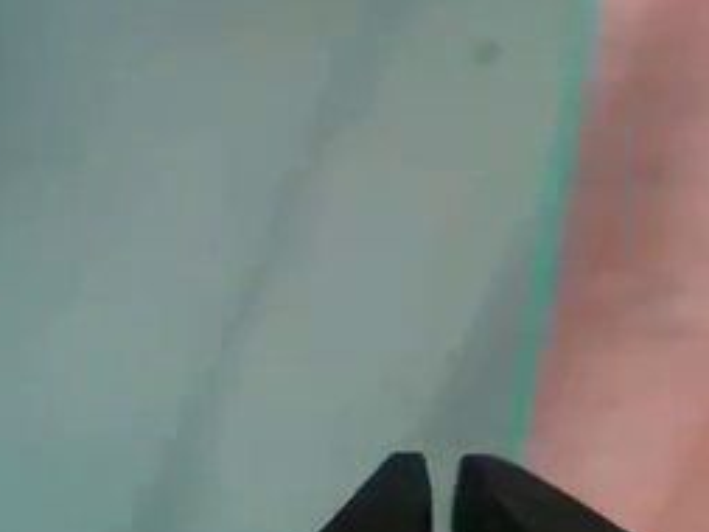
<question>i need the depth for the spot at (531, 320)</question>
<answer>About 18.3 centimeters.</answer>
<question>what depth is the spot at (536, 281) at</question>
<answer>18.2 centimeters.</answer>
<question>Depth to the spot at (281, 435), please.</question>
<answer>That's 20.8 centimeters.</answer>
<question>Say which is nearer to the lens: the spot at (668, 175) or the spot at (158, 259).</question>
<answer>That would be the spot at (668, 175).</answer>
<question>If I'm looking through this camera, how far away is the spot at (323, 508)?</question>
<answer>The depth is 20.6 centimeters.</answer>
